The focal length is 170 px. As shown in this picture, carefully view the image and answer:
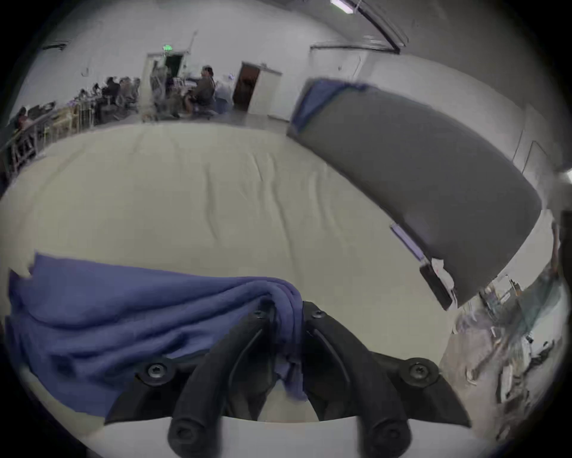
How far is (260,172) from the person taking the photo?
505 mm

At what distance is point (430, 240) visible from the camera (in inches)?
18.30

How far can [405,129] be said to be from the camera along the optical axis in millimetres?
480

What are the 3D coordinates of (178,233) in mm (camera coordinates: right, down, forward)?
(-178, 7, 243)

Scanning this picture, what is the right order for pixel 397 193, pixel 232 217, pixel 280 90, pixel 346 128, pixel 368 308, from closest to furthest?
pixel 368 308, pixel 232 217, pixel 397 193, pixel 346 128, pixel 280 90

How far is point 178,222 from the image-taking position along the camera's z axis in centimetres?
26.0

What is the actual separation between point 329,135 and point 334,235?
67.7 cm

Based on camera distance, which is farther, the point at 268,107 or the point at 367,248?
the point at 268,107

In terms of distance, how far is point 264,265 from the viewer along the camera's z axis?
0.849ft

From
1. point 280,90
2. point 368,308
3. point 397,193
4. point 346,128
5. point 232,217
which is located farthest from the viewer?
point 280,90

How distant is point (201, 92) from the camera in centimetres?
253.1

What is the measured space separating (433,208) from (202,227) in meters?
0.688

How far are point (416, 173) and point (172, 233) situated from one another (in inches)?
29.01

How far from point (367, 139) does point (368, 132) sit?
34 mm

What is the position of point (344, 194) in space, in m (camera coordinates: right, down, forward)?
(0.214, -0.128, 0.594)

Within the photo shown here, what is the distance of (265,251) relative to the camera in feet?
0.924

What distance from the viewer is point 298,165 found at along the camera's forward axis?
667 mm

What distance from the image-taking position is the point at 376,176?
62.6cm

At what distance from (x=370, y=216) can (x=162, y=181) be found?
62.5 cm

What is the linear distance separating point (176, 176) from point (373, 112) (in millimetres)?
795

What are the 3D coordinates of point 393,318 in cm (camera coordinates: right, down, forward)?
(20.2, 16.7, 25.2)

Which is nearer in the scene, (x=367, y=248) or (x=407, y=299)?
(x=407, y=299)

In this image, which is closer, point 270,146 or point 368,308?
point 368,308
